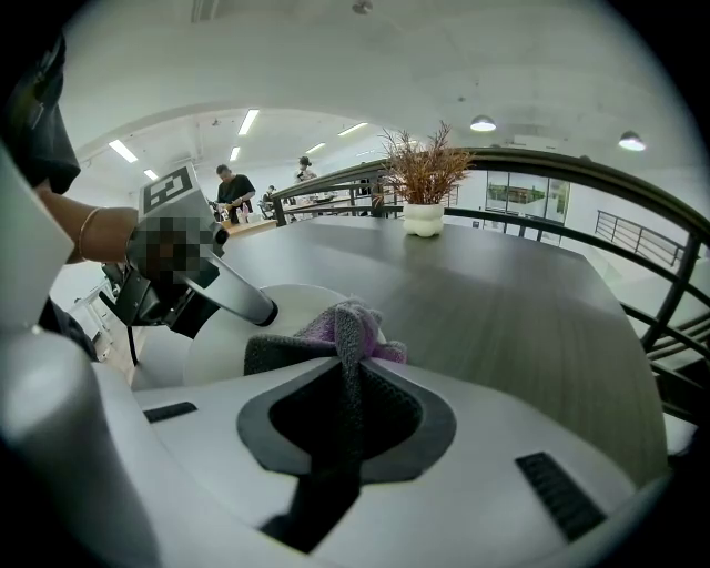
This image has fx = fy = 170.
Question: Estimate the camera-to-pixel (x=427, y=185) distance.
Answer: 34.0 centimetres

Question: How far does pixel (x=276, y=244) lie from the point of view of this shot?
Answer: 51.9 centimetres

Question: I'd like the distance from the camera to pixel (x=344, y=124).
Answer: 395.8 centimetres

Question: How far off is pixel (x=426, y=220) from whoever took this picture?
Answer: 37.5 centimetres

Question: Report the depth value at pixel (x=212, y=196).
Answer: 466.6 centimetres

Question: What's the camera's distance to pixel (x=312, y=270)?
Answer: 30.2 centimetres

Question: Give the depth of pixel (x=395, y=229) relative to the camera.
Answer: 50.3 centimetres

